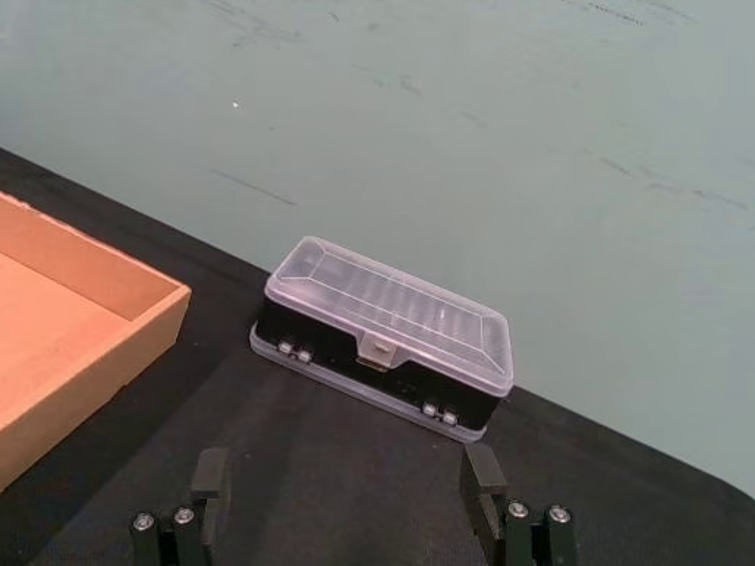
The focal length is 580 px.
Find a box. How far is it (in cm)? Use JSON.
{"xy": [415, 349], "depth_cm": 33.0}
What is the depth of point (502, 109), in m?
0.60
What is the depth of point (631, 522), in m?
0.34
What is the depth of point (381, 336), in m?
0.33
